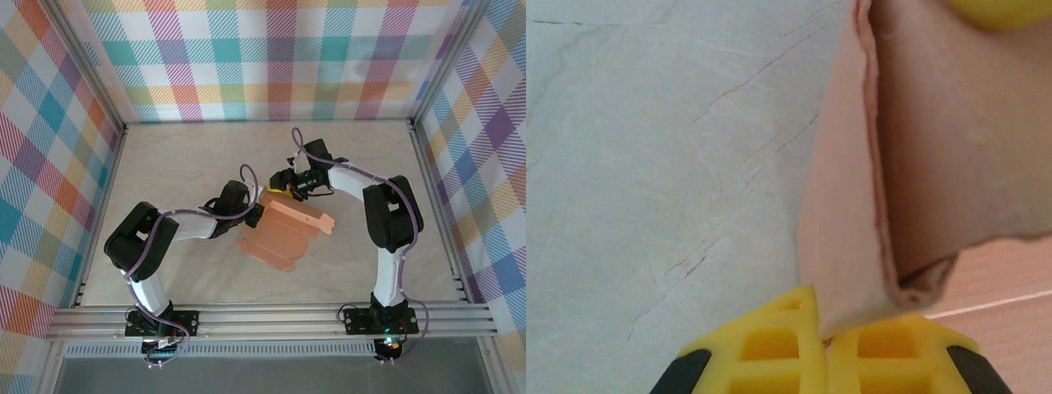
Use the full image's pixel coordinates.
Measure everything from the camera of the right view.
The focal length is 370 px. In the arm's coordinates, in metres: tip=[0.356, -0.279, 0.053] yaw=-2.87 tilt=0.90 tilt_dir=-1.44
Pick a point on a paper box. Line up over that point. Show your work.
Paper box: pixel (980, 129)
Going straight down, the gripper lands at: (826, 308)
Offset right in the picture: about 0.013 m
Offset up in the picture: about 0.019 m
Picture right, in the arm's axes = (cos(yaw), sin(yaw)) = (cos(-2.87), sin(-2.87)) = (-0.963, -0.268)
Picture up, in the arm's axes = (-sin(yaw), cos(yaw)) = (0.268, -0.963)
Move = offset right * picture right + offset up * picture up = 0.013 * (-0.963, -0.268) + 0.019 * (0.268, -0.963) = (-0.007, -0.022) m
Target = tip + move = (0.356, -0.279) + (-0.007, -0.022) = (0.349, -0.301) m
Length of the move = sqrt((-0.007)^2 + (-0.022)^2) = 0.023 m
Lined up before the move (within 0.02 m)? 0.023 >= 0.02, so no
